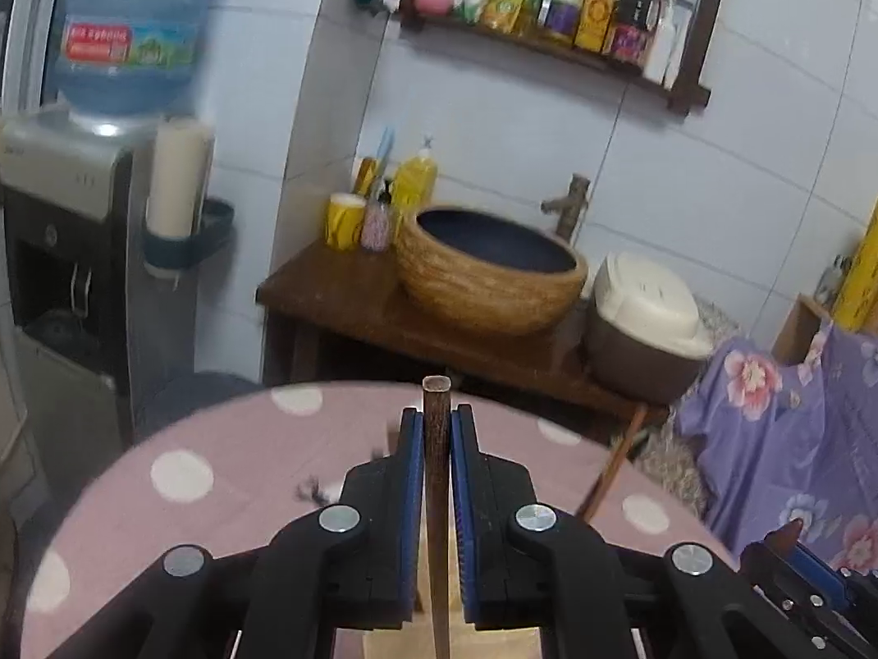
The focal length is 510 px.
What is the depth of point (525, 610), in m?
0.064
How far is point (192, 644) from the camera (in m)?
0.049
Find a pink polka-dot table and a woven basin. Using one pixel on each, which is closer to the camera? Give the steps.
Pink polka-dot table: pixel (207, 482), depth ≈ 46.3 cm
Woven basin: pixel (490, 268), depth ≈ 83.0 cm
Depths: 46.3 < 83.0
Closer: pink polka-dot table
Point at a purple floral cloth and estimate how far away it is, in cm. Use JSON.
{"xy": [847, 441], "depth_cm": 79.0}
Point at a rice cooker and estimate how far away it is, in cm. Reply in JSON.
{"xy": [650, 326], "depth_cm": 76.4}
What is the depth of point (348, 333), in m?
0.879
